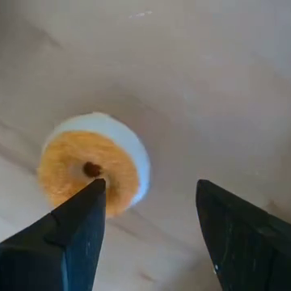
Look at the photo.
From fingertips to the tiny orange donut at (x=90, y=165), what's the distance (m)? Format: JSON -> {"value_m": 0.032}
